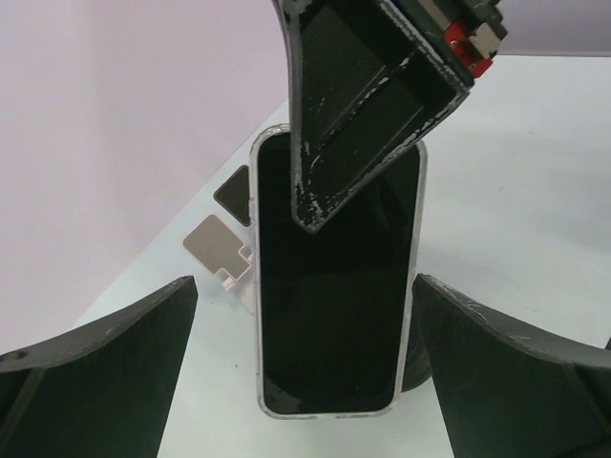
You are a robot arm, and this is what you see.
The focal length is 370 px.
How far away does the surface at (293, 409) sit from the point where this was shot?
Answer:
Its depth is about 19.6 centimeters.
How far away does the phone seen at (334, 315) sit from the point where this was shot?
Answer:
Its depth is about 18.0 centimeters.
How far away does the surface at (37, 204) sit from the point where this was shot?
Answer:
Its depth is about 59.3 centimeters.
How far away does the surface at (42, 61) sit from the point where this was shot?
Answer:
Its depth is about 53.5 centimeters.
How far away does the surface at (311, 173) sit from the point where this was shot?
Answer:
Its depth is about 15.1 centimeters.
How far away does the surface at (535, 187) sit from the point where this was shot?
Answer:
Its depth is about 45.5 centimeters.
